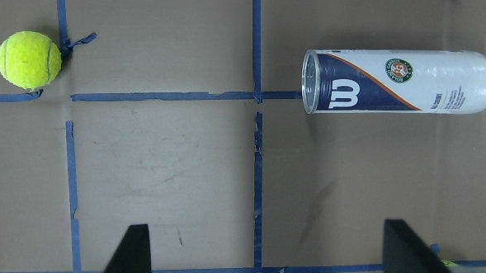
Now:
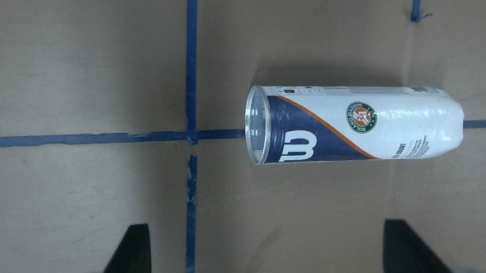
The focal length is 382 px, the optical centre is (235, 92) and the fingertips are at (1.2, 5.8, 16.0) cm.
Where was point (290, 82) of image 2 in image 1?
[339, 48]
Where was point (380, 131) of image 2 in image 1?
[417, 81]
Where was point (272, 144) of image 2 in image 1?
[322, 92]
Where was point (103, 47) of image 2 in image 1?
[190, 24]
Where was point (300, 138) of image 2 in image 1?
[345, 85]
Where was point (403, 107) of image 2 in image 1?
[437, 63]
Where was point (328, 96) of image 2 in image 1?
[370, 54]
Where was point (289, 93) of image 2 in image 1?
[335, 52]
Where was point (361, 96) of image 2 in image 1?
[399, 54]
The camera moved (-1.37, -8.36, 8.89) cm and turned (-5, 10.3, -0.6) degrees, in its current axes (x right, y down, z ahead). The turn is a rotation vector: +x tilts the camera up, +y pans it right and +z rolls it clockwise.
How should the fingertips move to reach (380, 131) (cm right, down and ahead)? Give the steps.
Same point in image 1: (417, 81)
Lens distortion: small
Corrected for the turn = (417, 81) rotated by (5, -10.3, 0.6) degrees = (340, 51)
Disparity in y = 51 − 131 = -80 px
Pixels from centre = 51 − 92 = -41 px
Depth = (focal length × move down − pixels from centre × move ahead) ÷ disparity = (382 × (-8.36) − (-41) × 8.89) ÷ (-80) = (-3193.52 − (-364.49)) ÷ (-80) = -2829.03 ÷ (-80) = 35.4 cm
Right of the camera = (x − centre x) × depth ÷ focal length = (380 − 235) × 35.4 ÷ 382 = 13.4 cm
Down from the camera = (y − centre y) × depth ÷ focal length = (131 − 92) × 35.4 ÷ 382 = 3.6 cm
From the fingertips = (right, down, depth) − fingertips = (13.4, 3.6, 35.4) − (1.2, 5.8, 16.0) = (12.2, -2.2, 19.4) cm
Between the fingers? no
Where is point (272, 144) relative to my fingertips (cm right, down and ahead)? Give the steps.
Same point in image 1: (322, 92)
Lens distortion: small
Corrected for the turn = (322, 92) rotated by (5, -10.3, 0.6) degrees = (252, 59)
Disparity in y = 59 − 144 = -85 px
Pixels from centre = 59 − 92 = -33 px
Depth = (focal length × move down − pixels from centre × move ahead) ÷ disparity = (382 × (-8.36) − (-33) × 8.89) ÷ (-85) = (-3193.52 − (-293.37)) ÷ (-85) = -2900.15 ÷ (-85) = 34.1 cm
Right of the camera = (x − centre x) × depth ÷ focal length = (272 − 235) × 34.1 ÷ 382 = 3.3 cm
Down from the camera = (y − centre y) × depth ÷ focal length = (144 − 92) × 34.1 ÷ 382 = 4.6 cm
From the fingertips = (right, down, depth) − fingertips = (3.3, 4.6, 34.1) − (1.2, 5.8, 16.0) = (2.1, -1.2, 18.1) cm
Between the fingers? no
